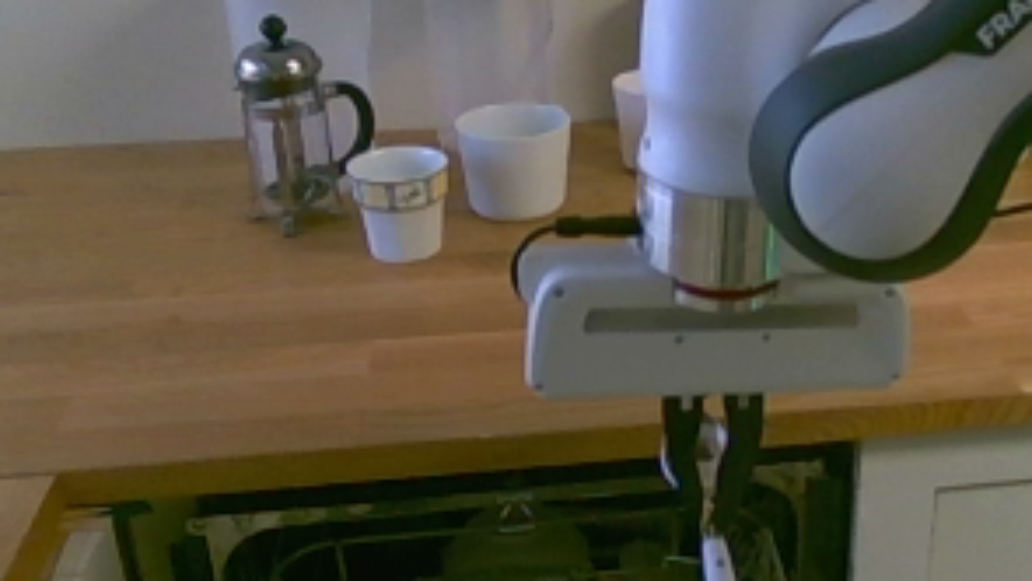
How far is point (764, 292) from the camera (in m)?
0.706
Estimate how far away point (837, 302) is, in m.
0.724
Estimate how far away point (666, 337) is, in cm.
72.0
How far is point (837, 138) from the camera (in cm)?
53.7
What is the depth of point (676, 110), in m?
0.648
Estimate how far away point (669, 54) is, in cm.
63.8
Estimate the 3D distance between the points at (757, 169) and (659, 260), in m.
0.131
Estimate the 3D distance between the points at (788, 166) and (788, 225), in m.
0.027
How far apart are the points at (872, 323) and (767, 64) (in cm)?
16.6
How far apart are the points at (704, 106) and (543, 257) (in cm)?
12.5
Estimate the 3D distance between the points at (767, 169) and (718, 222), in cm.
10.6
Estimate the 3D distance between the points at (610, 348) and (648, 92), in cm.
13.8
